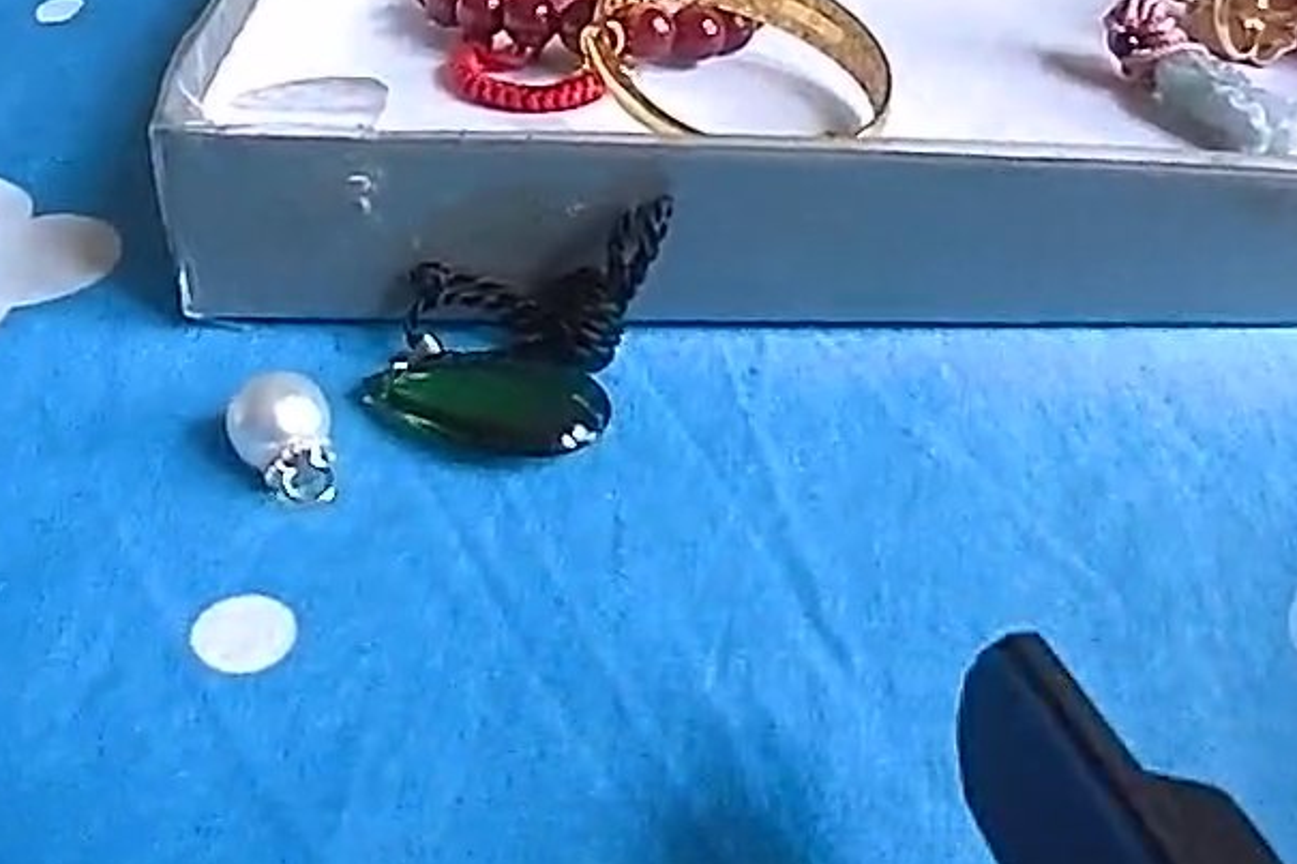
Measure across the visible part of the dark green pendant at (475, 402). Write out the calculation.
True size ≈ 3.5 cm
Edge pixels: (360, 397), (609, 409)
Size in the image = √((609 - 360)² + (409 - 397)²) = 249 px
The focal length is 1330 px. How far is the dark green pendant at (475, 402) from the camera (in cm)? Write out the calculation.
Depth = focal length × true size / size in the image = 1330 × 3.5 / 249 = 18.7 cm
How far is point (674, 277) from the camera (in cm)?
19.6
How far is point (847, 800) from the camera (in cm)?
13.1
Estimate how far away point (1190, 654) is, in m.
0.142
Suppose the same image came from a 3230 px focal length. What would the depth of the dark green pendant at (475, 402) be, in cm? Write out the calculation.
Depth = focal length × true size / size in the image = 3230 × 3.5 / 249 = 45.4 cm
